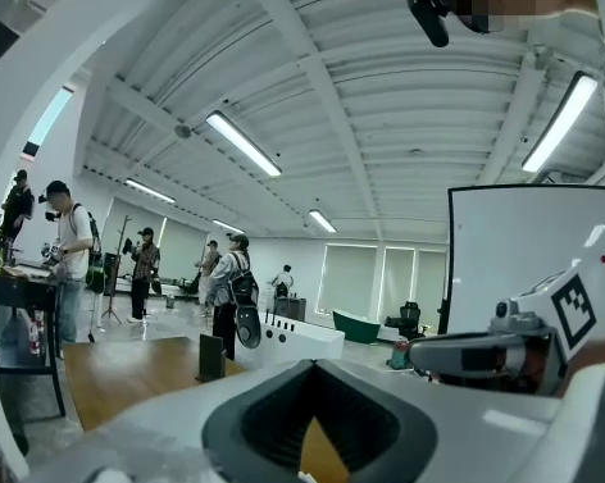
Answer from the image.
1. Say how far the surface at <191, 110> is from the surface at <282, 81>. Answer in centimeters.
~123.5 centimeters
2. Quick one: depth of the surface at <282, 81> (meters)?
~1.594 meters
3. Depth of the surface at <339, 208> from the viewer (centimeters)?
~397.3 centimeters
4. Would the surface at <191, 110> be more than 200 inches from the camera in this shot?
No
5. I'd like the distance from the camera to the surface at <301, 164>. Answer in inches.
~111.6 inches
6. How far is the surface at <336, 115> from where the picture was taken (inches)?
~67.1 inches
